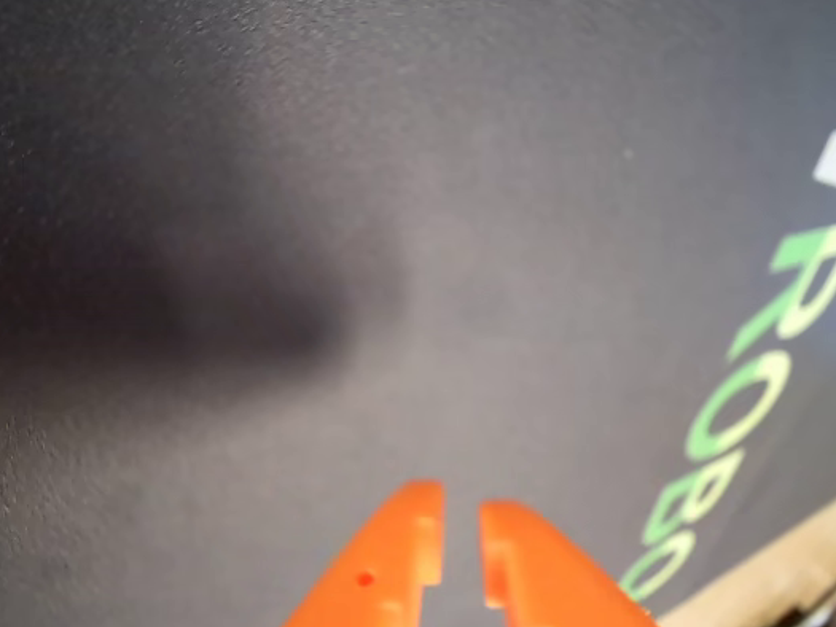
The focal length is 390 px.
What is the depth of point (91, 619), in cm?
14.4
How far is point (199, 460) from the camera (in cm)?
13.5
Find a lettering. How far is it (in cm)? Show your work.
Pixel: (761, 363)
Endpoints: (690, 459), (785, 352)
Apparent size = sqrt((785 - 690)^2 + (459 - 352)^2) = 143 px
Actual size: about 11.3 cm
Depth = focal length * actual size / apparent size = 390 * 11.3 / 143 = 30.8 cm
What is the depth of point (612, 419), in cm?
24.4
